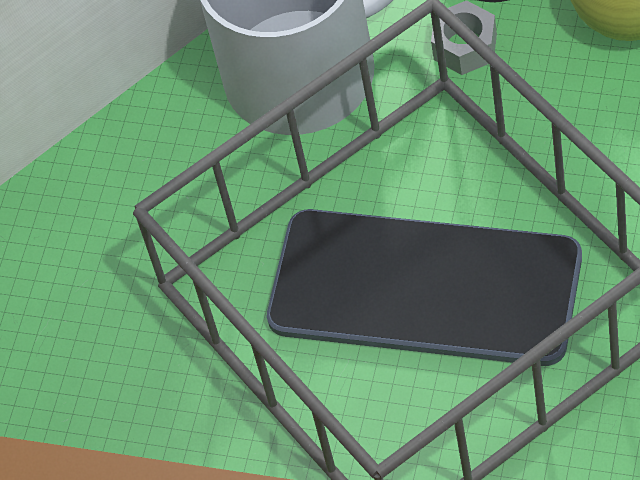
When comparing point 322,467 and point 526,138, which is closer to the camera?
point 322,467

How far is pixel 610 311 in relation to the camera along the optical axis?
1.19 m

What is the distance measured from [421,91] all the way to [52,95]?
0.635ft

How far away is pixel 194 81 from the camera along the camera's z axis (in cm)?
137.1

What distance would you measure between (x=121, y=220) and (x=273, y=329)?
11.1 cm

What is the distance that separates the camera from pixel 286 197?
4.319 feet

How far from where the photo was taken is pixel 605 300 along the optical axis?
1180mm

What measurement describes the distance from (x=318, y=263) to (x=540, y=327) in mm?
119

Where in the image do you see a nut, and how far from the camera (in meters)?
(461,52), 1.338 meters

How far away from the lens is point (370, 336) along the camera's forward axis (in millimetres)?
1264

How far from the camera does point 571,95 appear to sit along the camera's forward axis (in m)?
1.33

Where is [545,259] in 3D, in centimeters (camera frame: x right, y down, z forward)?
(11.3, 1.0, 127.4)

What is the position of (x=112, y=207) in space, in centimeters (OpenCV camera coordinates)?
(-10.9, -1.7, 133.4)

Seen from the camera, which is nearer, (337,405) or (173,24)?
(337,405)

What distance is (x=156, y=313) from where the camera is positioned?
129.6 centimetres

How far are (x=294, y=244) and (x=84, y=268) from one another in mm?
111

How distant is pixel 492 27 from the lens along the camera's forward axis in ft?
4.41
